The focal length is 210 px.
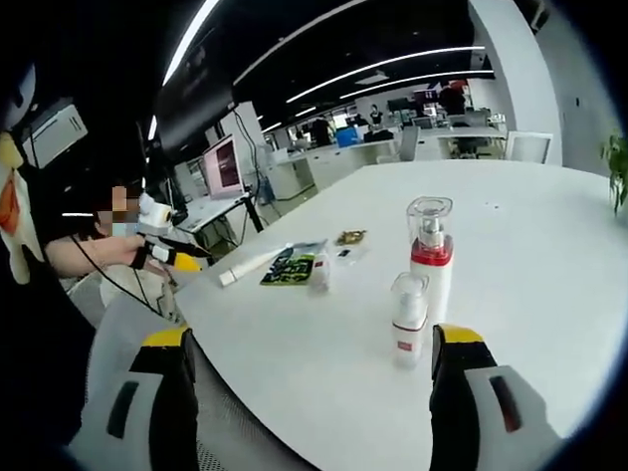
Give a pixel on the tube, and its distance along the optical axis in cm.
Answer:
(251, 267), 50.1 cm

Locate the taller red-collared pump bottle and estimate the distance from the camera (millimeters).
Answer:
(430,257), 160 millimeters

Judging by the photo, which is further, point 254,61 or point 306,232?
point 254,61

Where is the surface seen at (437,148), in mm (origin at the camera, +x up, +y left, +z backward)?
(952, -1355, -1880)

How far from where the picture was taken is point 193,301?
0.455 metres

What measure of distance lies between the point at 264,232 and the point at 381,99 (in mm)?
6273

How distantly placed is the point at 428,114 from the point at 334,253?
4.882m

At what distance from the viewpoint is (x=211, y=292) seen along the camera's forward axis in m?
0.474

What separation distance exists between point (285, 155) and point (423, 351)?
400.1cm

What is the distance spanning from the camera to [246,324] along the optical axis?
13.37 inches

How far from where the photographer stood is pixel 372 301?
0.303 metres

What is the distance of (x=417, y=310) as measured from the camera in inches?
5.83

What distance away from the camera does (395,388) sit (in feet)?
0.559

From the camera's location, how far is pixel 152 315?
0.295 metres

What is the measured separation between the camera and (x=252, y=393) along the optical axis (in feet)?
0.687

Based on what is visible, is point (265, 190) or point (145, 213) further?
point (265, 190)

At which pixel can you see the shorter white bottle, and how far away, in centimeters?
(406,319), 15.2 centimeters

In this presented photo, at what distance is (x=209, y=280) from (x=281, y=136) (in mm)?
5476

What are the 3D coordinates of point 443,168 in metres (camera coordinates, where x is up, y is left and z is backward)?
(0.288, -0.558, -0.750)

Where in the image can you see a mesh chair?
(136, 336)

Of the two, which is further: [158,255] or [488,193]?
[488,193]
